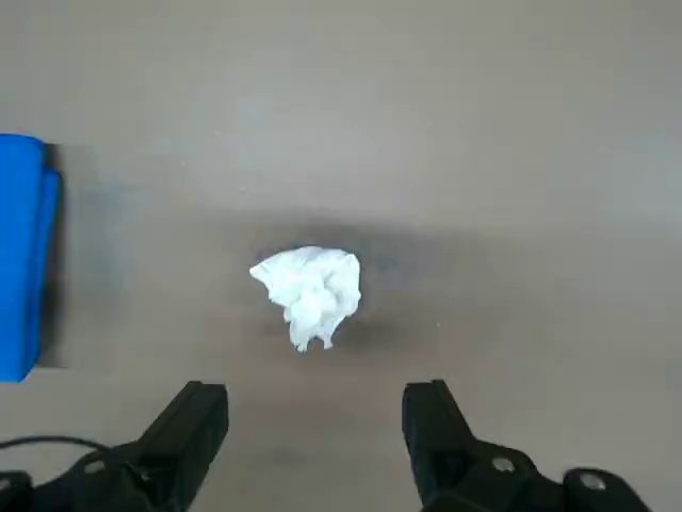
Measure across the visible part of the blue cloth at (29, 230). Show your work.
Actual size ≈ 17.5 cm
Edge pixels: (29, 137), (29, 370)
Apparent size = 370 - 137 = 233 px
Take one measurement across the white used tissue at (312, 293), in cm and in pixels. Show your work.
Actual size ≈ 6.7 cm
Edge pixels: (283, 312), (359, 266)
Apparent size = √((359 - 283)² + (312 - 266)²) = 89 px
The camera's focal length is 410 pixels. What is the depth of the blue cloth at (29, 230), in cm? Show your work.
Depth = focal length × actual size / apparent size = 410 × 17.5 / 233 = 30.8 cm
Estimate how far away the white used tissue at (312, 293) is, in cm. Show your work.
Depth = focal length × actual size / apparent size = 410 × 6.7 / 89 = 30.9 cm
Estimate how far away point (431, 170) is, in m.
0.328
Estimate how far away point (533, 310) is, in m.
0.350
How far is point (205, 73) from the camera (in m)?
0.311
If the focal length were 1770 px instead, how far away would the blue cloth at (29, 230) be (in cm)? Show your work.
Depth = focal length × actual size / apparent size = 1770 × 17.5 / 233 = 132.9 cm
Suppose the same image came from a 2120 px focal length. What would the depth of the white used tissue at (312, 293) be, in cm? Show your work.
Depth = focal length × actual size / apparent size = 2120 × 6.7 / 89 = 159.6 cm
